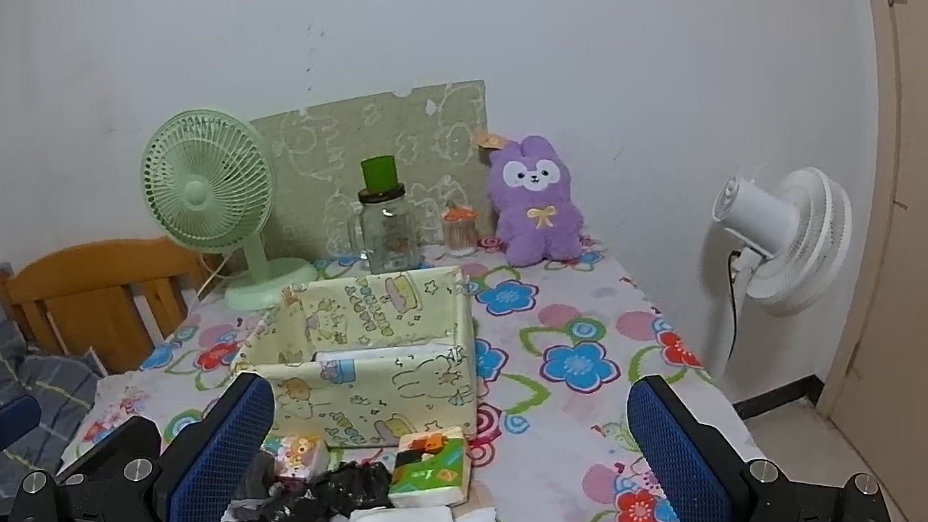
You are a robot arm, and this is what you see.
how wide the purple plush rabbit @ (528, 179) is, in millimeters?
117 millimeters
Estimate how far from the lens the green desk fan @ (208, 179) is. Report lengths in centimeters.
50.1 centimeters
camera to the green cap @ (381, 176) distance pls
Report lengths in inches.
24.0 inches
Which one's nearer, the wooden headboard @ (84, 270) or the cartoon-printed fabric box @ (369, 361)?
the cartoon-printed fabric box
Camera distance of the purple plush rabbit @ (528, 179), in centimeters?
64.5 centimeters
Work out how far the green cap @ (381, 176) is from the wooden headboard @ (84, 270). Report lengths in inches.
31.7 inches
